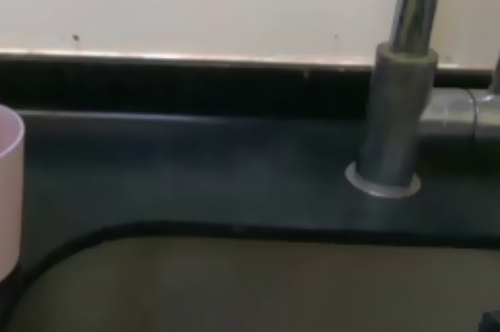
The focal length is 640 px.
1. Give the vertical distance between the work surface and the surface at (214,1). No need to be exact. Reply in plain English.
Its height is 9 cm.
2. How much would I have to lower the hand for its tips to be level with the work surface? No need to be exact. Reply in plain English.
The drop is 17 cm.
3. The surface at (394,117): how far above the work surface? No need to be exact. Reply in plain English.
It's 6 cm up.
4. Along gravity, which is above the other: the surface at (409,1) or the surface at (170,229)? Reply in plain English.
The surface at (409,1) is higher.
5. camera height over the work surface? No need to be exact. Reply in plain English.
It's 24 cm up.
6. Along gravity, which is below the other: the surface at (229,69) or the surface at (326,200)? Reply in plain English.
The surface at (326,200) is lower.
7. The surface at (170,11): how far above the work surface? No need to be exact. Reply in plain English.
Its height is 8 cm.
